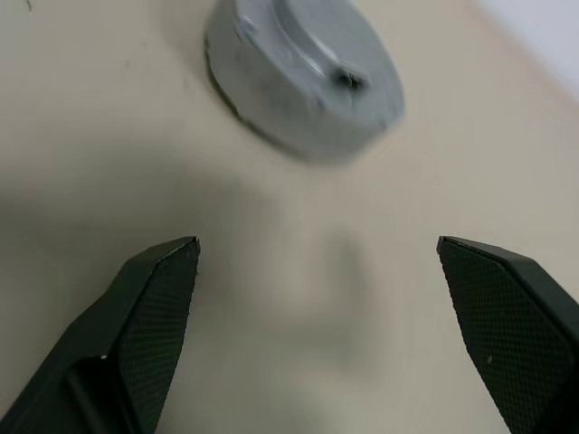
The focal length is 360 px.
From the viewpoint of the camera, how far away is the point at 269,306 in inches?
4.40

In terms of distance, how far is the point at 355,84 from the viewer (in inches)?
5.52

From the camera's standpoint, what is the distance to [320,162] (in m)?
0.157

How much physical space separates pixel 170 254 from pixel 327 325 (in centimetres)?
6.4

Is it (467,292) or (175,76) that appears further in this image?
(175,76)

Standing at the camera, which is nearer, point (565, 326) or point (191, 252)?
point (565, 326)

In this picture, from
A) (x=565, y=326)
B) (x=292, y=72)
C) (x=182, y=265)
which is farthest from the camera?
(x=292, y=72)

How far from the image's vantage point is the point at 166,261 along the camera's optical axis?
0.249 feet

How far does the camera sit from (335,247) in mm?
139

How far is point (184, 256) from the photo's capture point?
8.6 centimetres

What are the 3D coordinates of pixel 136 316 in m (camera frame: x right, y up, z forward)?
(-0.027, -0.017, 0.062)

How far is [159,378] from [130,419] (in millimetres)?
11

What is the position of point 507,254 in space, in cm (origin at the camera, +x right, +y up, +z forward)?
(4.9, -0.8, 7.9)

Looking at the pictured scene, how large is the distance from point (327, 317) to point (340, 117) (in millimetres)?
72

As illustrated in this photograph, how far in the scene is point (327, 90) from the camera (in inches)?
5.13

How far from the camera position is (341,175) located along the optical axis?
160 mm

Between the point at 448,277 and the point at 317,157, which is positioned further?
the point at 317,157

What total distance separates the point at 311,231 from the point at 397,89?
0.262 ft

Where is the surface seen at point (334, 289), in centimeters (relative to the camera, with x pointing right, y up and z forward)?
(1.6, -2.6, 12.9)

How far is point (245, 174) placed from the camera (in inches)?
5.20

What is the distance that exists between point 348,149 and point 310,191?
2.5 cm

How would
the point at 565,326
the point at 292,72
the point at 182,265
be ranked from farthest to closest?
1. the point at 292,72
2. the point at 182,265
3. the point at 565,326
